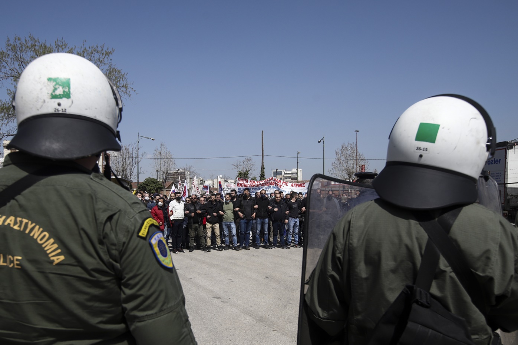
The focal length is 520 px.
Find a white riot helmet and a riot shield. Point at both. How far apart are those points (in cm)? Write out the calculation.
White riot helmet: at (436, 154), depth ≈ 141.1 cm
Riot shield: at (515, 337), depth ≈ 164.2 cm
Offset across the image ≈ 64.1 cm
Depth offset = 164.2 - 141.1 = 23.1 cm
Total distance = √(offset across the image² + depth offset²) = √(64.1² + 23.1²) = 68.1 cm
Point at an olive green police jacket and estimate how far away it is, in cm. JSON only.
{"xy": [60, 302], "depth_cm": 124.8}
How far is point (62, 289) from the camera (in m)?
1.249
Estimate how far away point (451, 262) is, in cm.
135.5
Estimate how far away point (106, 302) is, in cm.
126.9
